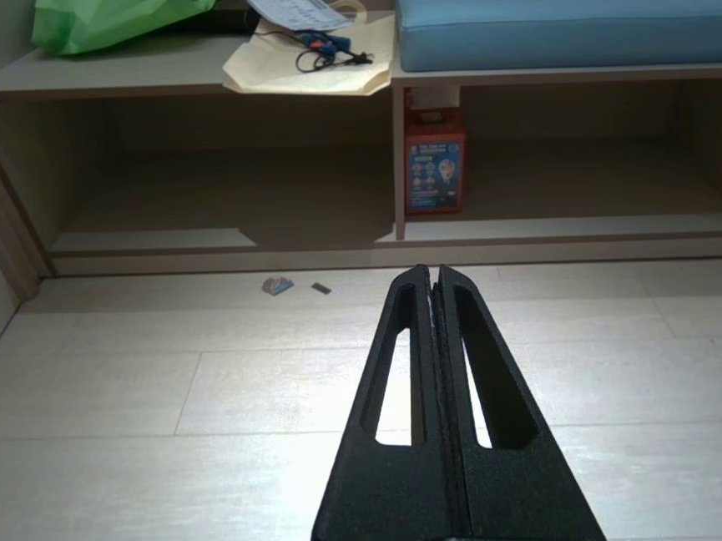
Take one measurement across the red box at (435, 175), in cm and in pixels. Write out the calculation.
Actual size ≈ 22.6 cm
Endpoints: (435, 109), (435, 212)
Size in the image = 212 − 109 = 103 px
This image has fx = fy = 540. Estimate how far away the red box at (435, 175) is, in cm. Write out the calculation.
Depth = focal length × actual size / size in the image = 540 × 22.6 / 103 = 118.5 cm
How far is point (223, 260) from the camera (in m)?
1.21
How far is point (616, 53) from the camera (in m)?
0.97
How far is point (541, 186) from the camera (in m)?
1.35
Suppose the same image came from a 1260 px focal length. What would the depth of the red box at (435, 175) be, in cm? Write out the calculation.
Depth = focal length × actual size / size in the image = 1260 × 22.6 / 103 = 276.5 cm
